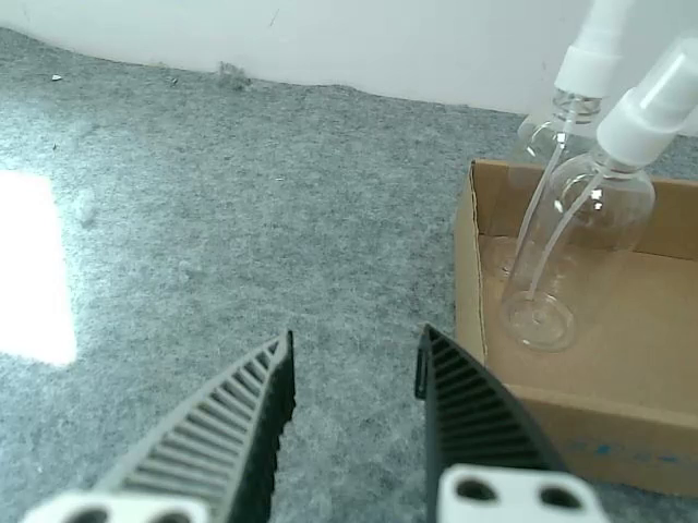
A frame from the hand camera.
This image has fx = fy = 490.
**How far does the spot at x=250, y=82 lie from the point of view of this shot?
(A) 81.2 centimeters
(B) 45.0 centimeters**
(B) 45.0 centimeters

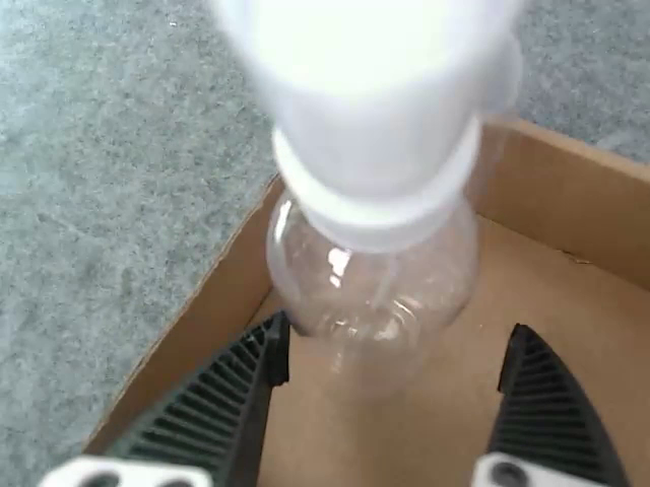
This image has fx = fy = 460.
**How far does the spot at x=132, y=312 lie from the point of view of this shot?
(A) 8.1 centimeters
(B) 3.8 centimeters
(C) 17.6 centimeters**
(C) 17.6 centimeters

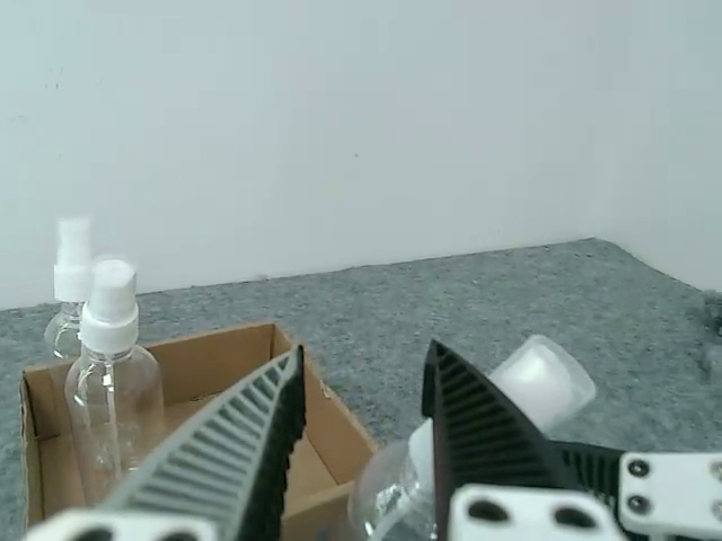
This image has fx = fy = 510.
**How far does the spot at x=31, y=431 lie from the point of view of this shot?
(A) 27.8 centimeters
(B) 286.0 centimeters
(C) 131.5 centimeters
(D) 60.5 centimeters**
(A) 27.8 centimeters

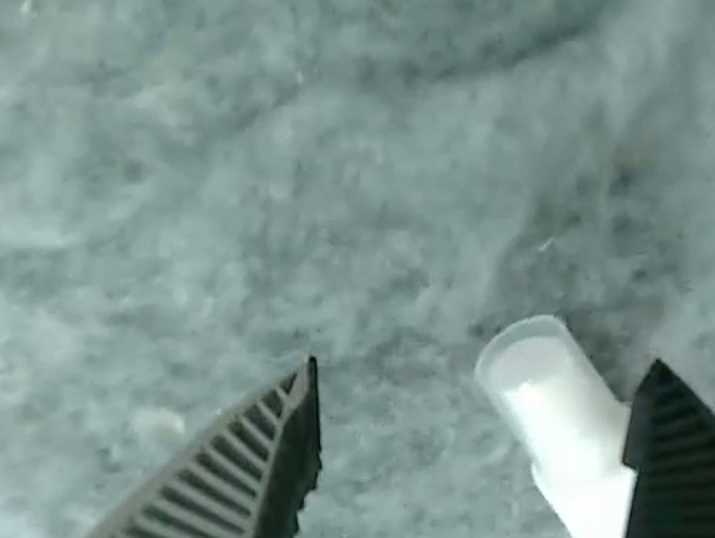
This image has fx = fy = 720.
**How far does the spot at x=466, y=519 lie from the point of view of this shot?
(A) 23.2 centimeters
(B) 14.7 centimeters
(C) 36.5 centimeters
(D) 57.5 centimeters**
(B) 14.7 centimeters

